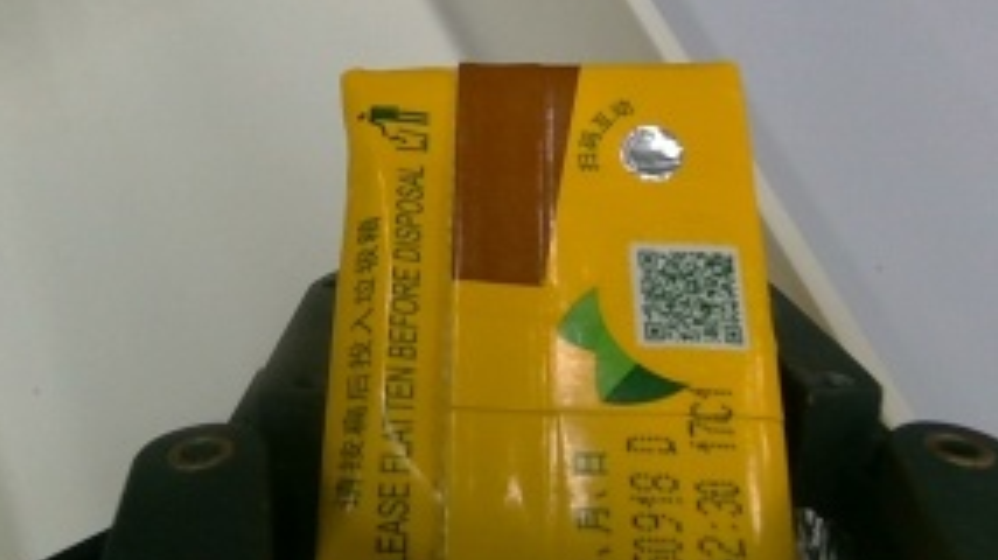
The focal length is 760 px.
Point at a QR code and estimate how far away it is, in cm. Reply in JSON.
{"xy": [688, 274], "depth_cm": 7.7}
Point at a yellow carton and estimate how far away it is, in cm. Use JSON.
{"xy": [558, 523], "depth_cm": 7.0}
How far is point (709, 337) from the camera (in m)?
0.075
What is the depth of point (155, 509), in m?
0.063
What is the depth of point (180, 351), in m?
0.217
